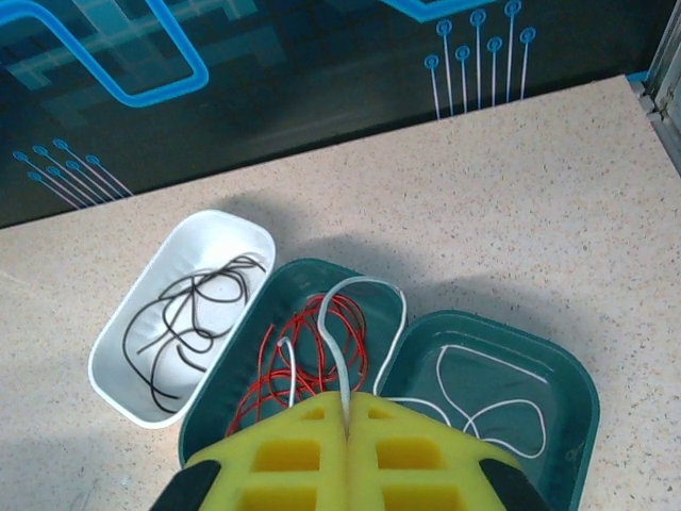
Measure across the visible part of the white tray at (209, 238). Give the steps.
Actual size ≈ 24.6 cm
Edge pixels: (120, 411), (237, 217)
Size in pixels = √((237 - 120)² + (411 - 217)²) = 227 px
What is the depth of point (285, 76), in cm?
50.8
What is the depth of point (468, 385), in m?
0.399
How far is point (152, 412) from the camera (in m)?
0.458
